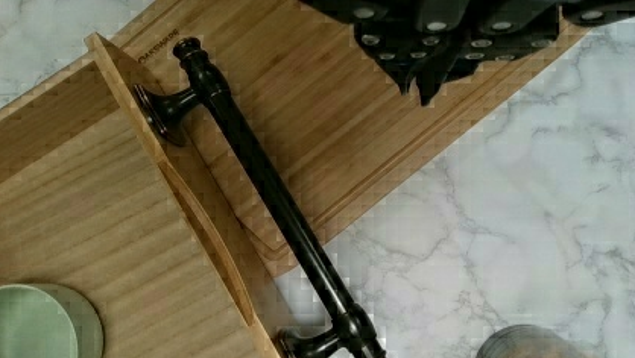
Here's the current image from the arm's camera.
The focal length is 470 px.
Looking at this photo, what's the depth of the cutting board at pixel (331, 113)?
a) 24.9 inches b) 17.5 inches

b) 17.5 inches

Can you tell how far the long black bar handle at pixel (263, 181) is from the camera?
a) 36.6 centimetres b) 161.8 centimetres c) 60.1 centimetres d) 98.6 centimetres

a) 36.6 centimetres

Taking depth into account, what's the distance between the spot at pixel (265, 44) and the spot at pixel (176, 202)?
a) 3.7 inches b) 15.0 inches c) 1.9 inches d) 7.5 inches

d) 7.5 inches

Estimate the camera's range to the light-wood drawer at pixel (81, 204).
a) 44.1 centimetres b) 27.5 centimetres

a) 44.1 centimetres

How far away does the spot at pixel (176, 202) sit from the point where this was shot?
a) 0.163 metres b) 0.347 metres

b) 0.347 metres

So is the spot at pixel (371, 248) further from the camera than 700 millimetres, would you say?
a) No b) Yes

a) No

